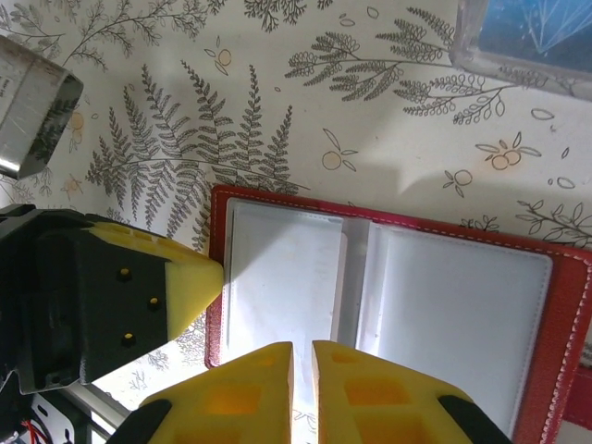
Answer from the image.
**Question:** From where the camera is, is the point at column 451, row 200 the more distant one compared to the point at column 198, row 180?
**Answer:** No.

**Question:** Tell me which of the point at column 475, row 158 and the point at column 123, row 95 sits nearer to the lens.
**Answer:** Looks like the point at column 475, row 158.

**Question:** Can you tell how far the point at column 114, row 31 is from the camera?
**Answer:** I'd say 20 centimeters.

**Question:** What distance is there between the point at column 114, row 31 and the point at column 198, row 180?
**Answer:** roughly 10 centimeters

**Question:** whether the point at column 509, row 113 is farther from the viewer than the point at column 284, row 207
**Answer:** No.

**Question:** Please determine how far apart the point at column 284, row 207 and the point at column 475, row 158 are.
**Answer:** I get 8 centimeters.

